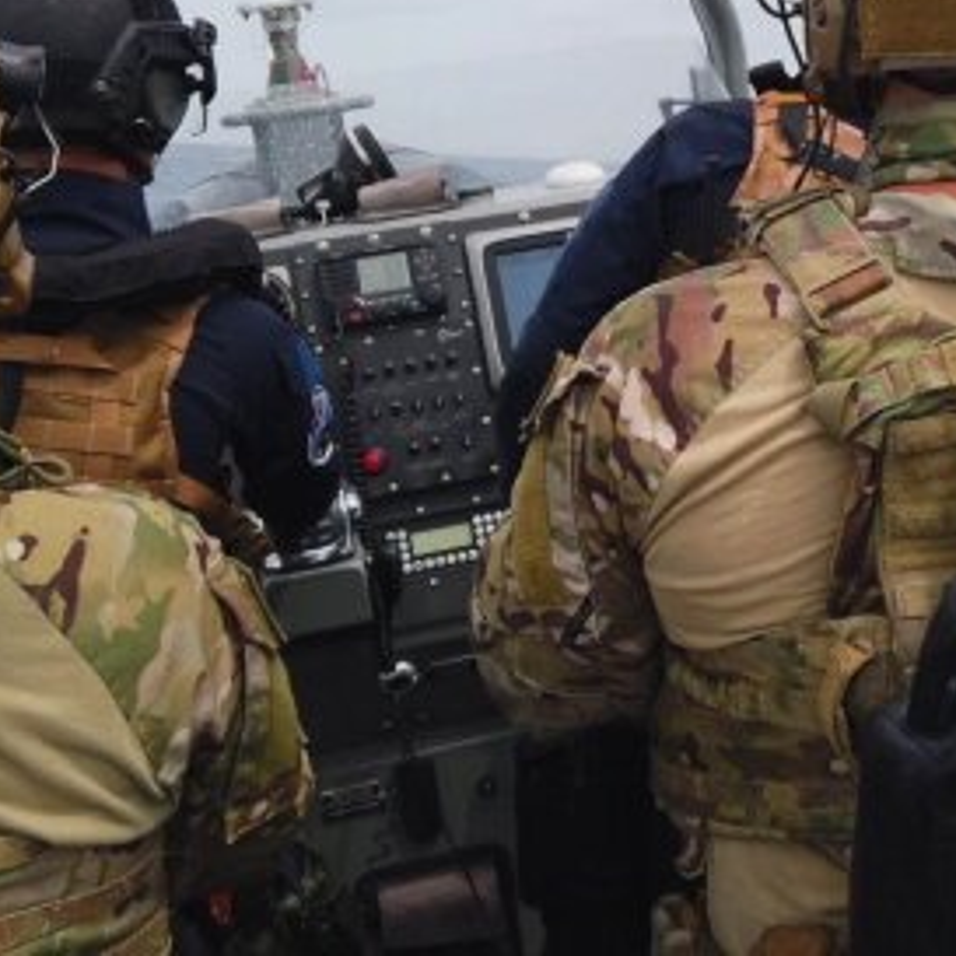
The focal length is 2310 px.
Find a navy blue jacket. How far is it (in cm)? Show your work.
Position in the image: (632, 243)
Endpoints: (499, 439), (744, 99)
Size in the image = √((744 − 499)² + (439 − 99)²) = 419 px
Real size ≈ 42.3 cm
Distance = focal length × real size ÷ size in the image = 2310 × 42.3 ÷ 419 = 233.2 cm
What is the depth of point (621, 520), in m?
1.66
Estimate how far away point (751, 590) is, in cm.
160.5
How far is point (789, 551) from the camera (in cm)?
159.2
